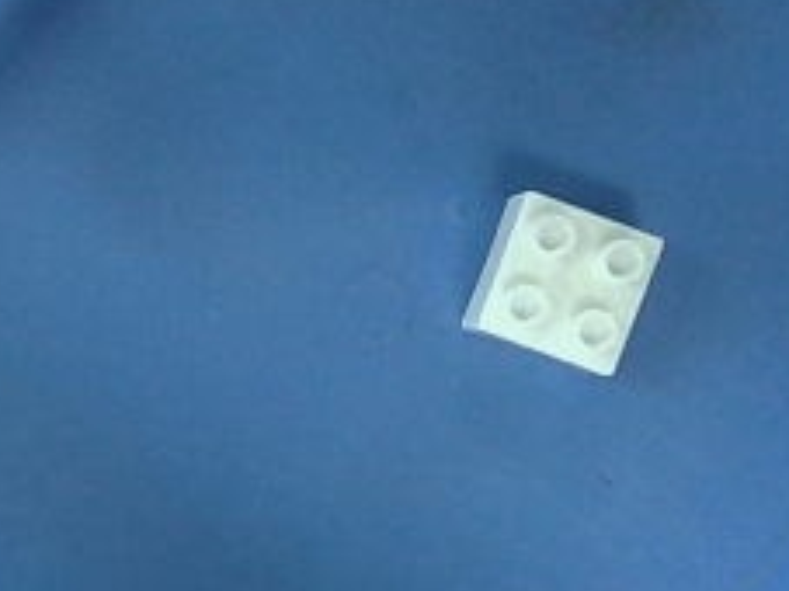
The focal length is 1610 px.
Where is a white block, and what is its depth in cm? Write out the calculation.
Location: (564, 279)
Edge pixels: (490, 256), (637, 311)
Size in the image = √((637 - 490)² + (311 - 256)²) = 157 px
Real size ≈ 3.4 cm
Depth = focal length × real size / size in the image = 1610 × 3.4 / 157 = 34.9 cm
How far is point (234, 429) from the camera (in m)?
0.374
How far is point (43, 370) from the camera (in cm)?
37.2
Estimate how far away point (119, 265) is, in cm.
37.0
